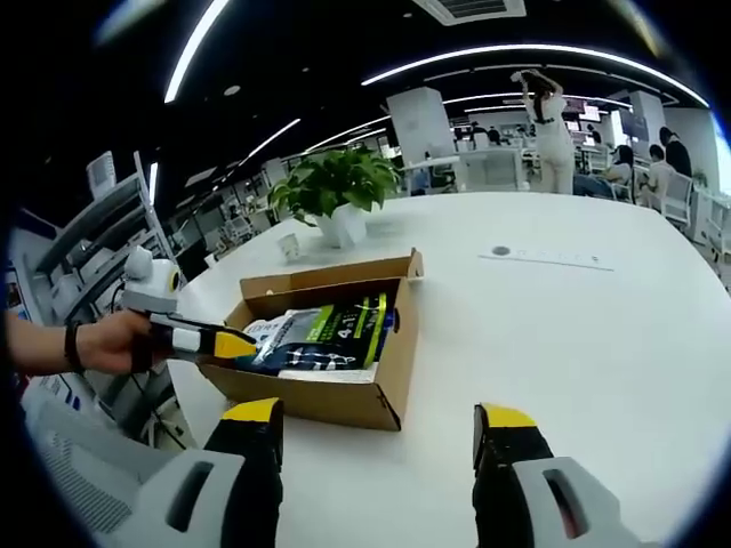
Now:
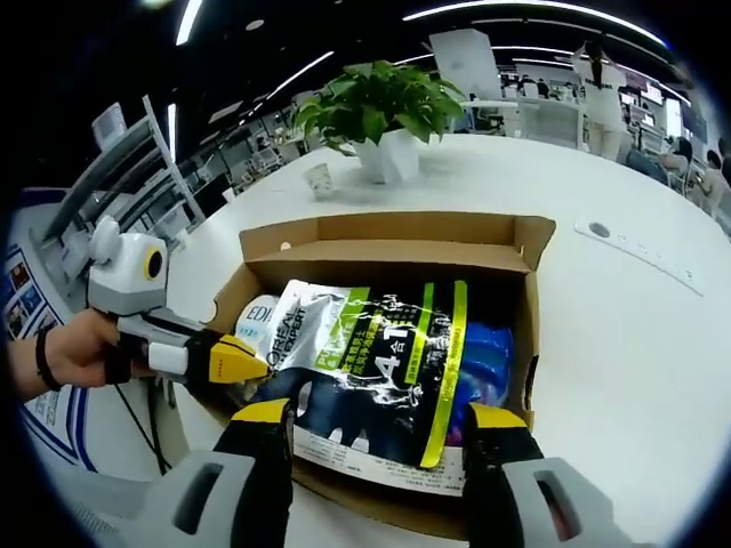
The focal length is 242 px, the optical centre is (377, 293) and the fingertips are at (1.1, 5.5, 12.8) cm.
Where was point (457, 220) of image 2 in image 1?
[379, 265]
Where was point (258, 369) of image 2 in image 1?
[249, 348]
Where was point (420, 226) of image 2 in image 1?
[359, 271]
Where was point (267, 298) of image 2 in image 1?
[261, 321]
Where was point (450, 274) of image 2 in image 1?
[370, 288]
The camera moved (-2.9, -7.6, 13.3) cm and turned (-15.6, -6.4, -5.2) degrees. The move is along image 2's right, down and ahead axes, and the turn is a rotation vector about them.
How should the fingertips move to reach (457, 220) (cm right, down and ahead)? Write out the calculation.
Match in image 1: (379, 265)
Lens distortion: too large to triangulate
Depth by eye ~ 28.1 cm
Right of the camera ~ 10.0 cm
Down from the camera ~ -9.1 cm
From the fingertips = (right, down, depth) - fingertips = (10.0, -9.1, 28.1) - (1.1, 5.5, 12.8) = (8.9, -14.6, 15.3) cm
Between the fingers? no
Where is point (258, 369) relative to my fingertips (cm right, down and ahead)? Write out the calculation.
Match in image 1: (249, 348)
Lens distortion: significant, but it mostly cancels in the depth
With the camera's turn undone = (249, 348) rotated by (15.6, 6.4, 5.2) degrees = (282, 270)
Parallax in y = 270 - 369 = -99 px
Pixels from centre = 270 - 293 = -23 px
Depth = (focal length * move down - pixels from centre * move ahead) / parallax = (242 * (-7.6) - (-23) * 13.3) / (-99) = (-1839.2 - (-305.9)) / (-99) = -1533.3 / (-99) = 15.5 cm
Right of the camera ~ -8.7 cm
Down from the camera ~ 5.5 cm
From the fingertips = (right, down, depth) - fingertips = (-8.7, 5.5, 15.5) - (1.1, 5.5, 12.8) = (-9.8, 0.0, 2.7) cm
Between the fingers? no
